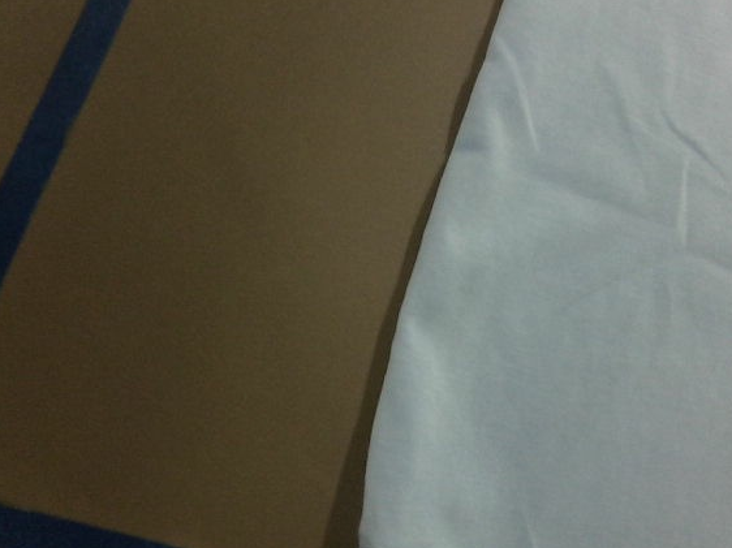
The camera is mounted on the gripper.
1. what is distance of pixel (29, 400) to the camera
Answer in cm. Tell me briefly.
The camera sees pixel (29, 400) at a depth of 15.1 cm.
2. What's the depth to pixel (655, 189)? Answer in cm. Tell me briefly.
Along the camera's viewing axis, pixel (655, 189) is 20.3 cm out.
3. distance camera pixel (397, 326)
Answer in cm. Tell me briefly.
Relative to the camera, pixel (397, 326) sits at a depth of 17.6 cm.
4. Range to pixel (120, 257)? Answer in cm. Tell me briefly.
The distance from the camera to pixel (120, 257) is 16.0 cm.
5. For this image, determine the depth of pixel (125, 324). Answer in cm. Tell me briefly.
Pixel (125, 324) sits 15.9 cm from the camera.
